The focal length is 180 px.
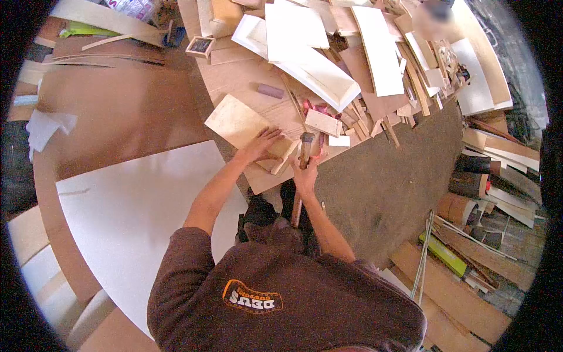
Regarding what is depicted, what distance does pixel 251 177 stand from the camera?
0.686m

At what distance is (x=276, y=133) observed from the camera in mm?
648

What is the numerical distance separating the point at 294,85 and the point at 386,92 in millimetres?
414

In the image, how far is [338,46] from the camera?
61.0 cm

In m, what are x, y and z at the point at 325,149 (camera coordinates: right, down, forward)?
(0.188, -0.079, 0.710)

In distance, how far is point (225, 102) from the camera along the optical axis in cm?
62.8

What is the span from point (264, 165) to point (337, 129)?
1.072 feet

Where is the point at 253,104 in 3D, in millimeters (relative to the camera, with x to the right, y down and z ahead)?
(-103, -257, 669)

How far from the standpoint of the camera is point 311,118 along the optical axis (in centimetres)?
68.7

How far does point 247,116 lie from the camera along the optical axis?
639 millimetres

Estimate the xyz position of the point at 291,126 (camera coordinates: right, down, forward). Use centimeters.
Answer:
(4.8, -16.8, 69.1)

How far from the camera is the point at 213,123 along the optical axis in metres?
0.627

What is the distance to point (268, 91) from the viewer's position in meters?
0.669

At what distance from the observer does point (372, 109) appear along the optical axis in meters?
0.709
